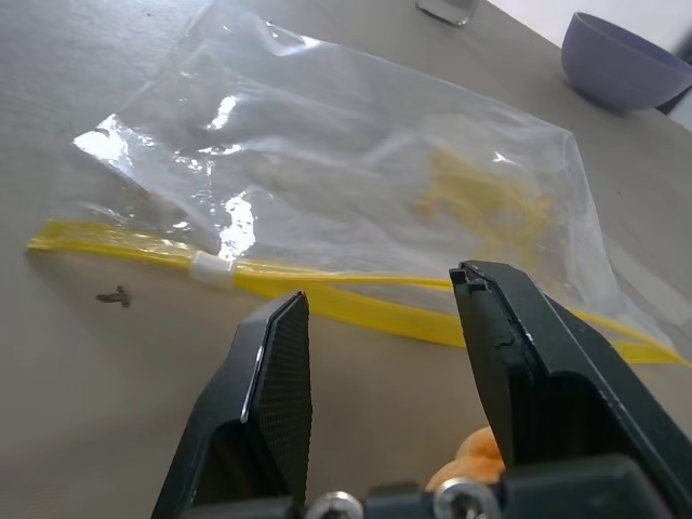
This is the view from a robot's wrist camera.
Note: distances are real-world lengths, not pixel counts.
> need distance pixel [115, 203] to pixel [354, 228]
0.083 meters.
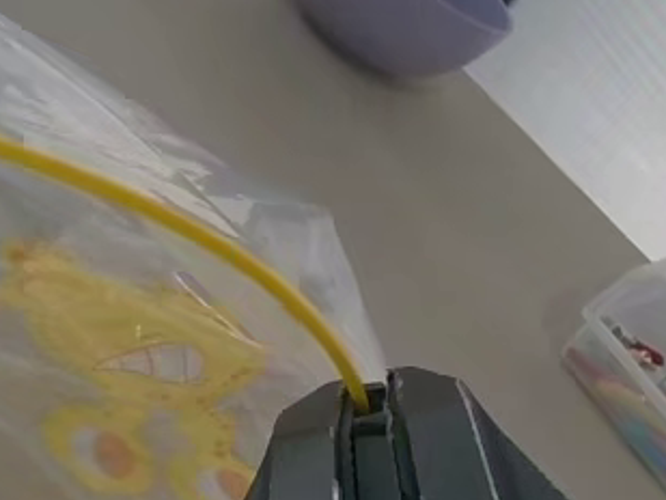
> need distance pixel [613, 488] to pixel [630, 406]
0.045 meters.
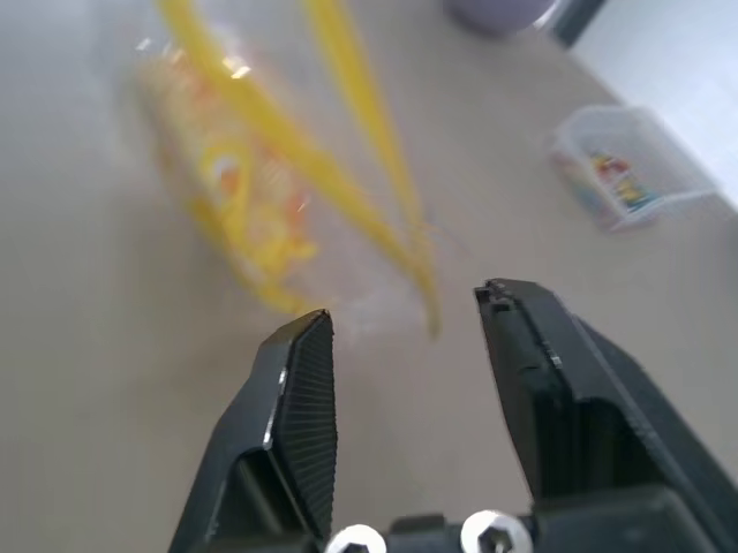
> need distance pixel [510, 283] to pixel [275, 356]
0.045 meters.
